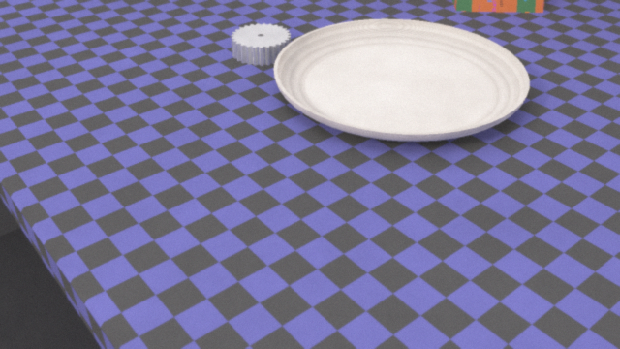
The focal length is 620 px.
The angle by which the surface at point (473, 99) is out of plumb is 90 degrees.
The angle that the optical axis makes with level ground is 36 degrees.
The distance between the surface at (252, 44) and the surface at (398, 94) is 129 mm.
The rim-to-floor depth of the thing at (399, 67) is 15 mm.
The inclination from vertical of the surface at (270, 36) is 90 degrees.
